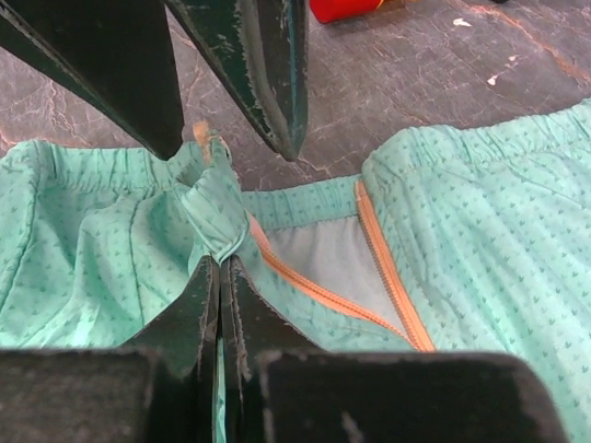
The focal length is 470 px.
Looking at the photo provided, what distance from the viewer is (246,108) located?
10.5cm

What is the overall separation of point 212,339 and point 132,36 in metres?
0.091

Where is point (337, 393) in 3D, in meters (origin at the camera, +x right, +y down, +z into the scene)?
(0.003, 0.012, 0.033)

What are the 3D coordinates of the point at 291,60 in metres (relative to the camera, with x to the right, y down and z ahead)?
(-0.001, -0.038, 0.111)

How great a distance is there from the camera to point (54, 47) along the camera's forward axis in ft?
0.350

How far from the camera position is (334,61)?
0.921 feet

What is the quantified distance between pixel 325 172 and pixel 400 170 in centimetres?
4.0

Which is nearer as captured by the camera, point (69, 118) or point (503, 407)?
point (503, 407)

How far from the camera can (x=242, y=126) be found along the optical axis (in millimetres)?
252

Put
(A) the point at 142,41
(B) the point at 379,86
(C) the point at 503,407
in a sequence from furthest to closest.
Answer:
(B) the point at 379,86
(A) the point at 142,41
(C) the point at 503,407

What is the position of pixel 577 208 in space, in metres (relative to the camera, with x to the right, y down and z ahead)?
(0.131, -0.006, 0.243)

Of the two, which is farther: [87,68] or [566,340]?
[566,340]

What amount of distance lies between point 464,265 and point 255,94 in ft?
0.486

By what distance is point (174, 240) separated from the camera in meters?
0.197

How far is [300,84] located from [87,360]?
97 millimetres

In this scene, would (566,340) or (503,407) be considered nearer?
(503,407)

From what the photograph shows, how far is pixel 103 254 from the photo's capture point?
0.614ft

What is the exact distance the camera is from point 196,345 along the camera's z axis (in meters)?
0.078

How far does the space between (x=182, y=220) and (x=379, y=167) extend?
0.095m

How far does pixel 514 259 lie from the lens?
0.217 metres

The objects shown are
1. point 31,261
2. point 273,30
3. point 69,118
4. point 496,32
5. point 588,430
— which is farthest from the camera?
point 496,32

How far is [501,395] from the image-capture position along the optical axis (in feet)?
0.114

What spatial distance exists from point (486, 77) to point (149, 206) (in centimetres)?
21.1
